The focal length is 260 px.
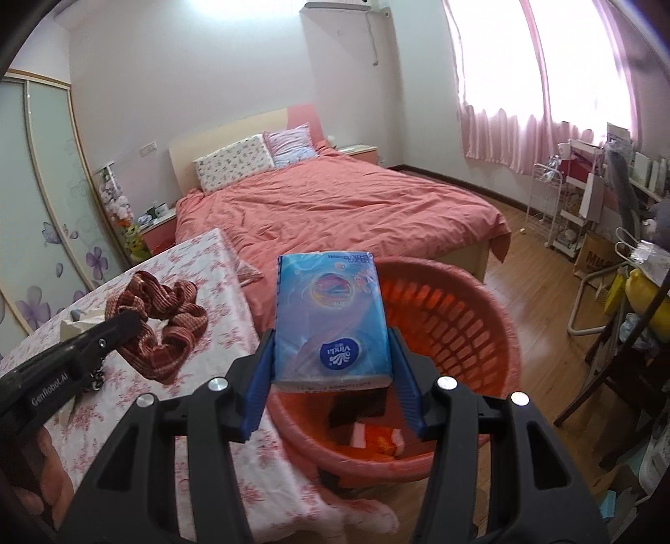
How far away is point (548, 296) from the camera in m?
1.086

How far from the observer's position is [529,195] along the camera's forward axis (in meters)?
1.730

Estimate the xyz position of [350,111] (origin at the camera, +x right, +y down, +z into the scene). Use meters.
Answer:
(0.189, -1.836, 2.503)

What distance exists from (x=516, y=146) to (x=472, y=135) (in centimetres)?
51.0

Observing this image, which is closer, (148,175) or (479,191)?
(148,175)

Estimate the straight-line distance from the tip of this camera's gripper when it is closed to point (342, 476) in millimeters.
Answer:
129

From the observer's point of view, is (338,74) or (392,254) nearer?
(392,254)

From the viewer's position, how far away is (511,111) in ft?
4.810

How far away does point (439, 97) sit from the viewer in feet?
6.855

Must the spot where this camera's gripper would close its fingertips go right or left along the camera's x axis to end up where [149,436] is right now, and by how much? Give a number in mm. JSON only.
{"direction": "left", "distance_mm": 53}

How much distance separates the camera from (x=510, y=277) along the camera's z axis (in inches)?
50.43

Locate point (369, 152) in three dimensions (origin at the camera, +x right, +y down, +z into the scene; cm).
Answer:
(37.4, -124.7, 242.4)

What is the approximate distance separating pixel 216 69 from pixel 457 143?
2542 millimetres

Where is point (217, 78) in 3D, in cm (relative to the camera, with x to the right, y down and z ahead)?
(-111.0, -186.7, 173.3)

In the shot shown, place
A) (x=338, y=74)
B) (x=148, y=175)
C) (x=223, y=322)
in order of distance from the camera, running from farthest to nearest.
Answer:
(x=338, y=74)
(x=148, y=175)
(x=223, y=322)

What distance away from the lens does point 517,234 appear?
1.595 m

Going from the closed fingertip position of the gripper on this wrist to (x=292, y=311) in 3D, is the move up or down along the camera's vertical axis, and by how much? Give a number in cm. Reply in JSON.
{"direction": "up", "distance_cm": 1.9}

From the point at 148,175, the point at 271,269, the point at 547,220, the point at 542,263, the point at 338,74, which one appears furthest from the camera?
the point at 338,74

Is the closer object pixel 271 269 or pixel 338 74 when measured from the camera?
pixel 271 269

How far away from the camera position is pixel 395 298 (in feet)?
1.246

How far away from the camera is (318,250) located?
2.869 ft

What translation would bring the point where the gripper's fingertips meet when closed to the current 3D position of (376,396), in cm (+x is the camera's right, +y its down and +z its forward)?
(8.3, 20.3, 32.8)

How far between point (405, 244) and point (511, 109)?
1.920m

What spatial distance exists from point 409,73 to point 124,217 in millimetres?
3385

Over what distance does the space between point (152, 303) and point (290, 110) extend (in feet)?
8.619

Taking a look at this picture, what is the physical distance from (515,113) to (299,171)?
194.6 centimetres

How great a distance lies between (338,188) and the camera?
4.705 ft
